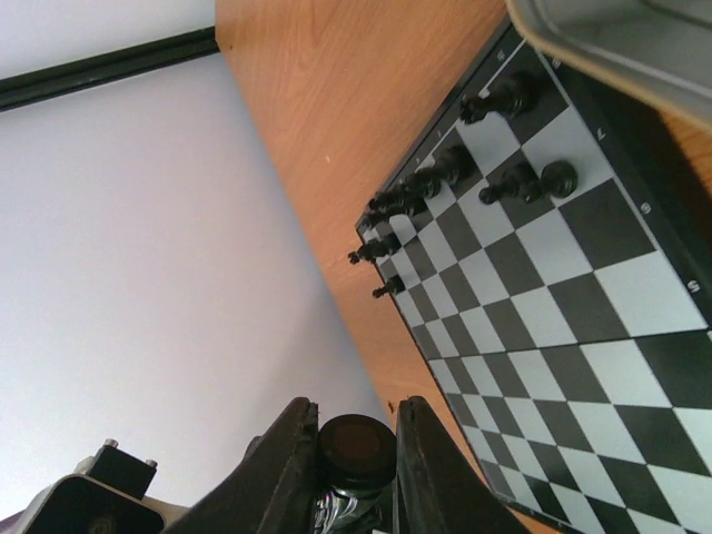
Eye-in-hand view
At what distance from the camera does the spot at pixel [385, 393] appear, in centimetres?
62.7
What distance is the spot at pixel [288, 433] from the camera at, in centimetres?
7.0
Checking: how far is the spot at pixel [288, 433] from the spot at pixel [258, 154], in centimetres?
69.5
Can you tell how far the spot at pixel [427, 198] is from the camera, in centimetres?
26.9
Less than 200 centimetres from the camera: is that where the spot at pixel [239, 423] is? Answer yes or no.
Yes
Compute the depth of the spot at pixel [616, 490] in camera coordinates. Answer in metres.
0.233
